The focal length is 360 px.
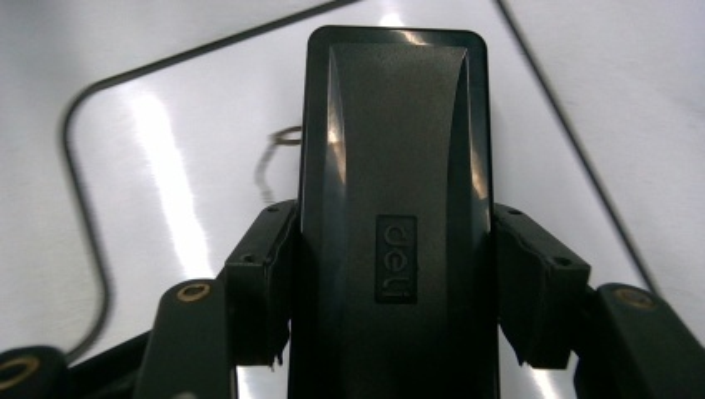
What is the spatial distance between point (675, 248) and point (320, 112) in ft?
0.426

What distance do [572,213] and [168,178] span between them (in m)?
0.134

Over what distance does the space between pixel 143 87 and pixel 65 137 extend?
31 mm

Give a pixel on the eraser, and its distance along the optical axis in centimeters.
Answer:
(396, 167), 8.0 centimeters

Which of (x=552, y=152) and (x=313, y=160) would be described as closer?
(x=313, y=160)

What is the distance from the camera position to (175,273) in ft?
0.371

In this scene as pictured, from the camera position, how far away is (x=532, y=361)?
0.211ft

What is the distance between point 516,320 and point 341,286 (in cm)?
3.5

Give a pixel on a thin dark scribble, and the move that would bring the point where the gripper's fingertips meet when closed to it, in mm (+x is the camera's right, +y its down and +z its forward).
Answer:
(263, 170), offset (-38, -16, 7)

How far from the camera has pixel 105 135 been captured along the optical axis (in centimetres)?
12.1

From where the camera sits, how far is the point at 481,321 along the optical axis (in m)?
0.074

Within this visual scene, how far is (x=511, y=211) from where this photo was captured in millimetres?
85

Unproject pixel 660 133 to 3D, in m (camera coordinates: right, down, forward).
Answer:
(0.112, -0.024, 0.130)

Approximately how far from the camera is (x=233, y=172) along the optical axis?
119 mm

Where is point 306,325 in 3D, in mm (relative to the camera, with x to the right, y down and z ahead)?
(-9, 26, 75)

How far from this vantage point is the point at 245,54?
127 mm

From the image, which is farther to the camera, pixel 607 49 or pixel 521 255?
pixel 607 49

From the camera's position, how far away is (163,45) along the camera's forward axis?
13.0 centimetres
